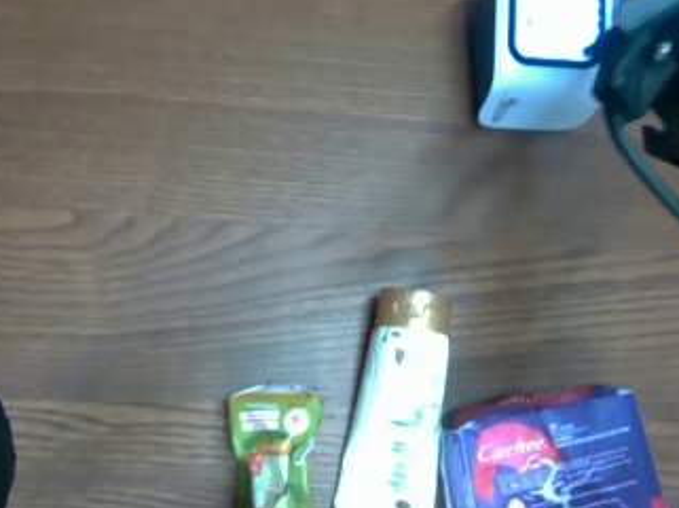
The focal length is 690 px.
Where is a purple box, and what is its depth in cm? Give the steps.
Location: (557, 506)
Edge pixels: (446, 503), (654, 476)
Span in pixels = sqrt((654 - 446)^2 + (503 - 476)^2) = 210 px
Actual span: about 12.6 cm
Distance from the camera = focal length * actual span / span in pixels = 690 * 12.6 / 210 = 41.4 cm
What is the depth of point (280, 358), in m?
0.455
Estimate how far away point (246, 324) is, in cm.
45.9
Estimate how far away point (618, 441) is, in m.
0.416
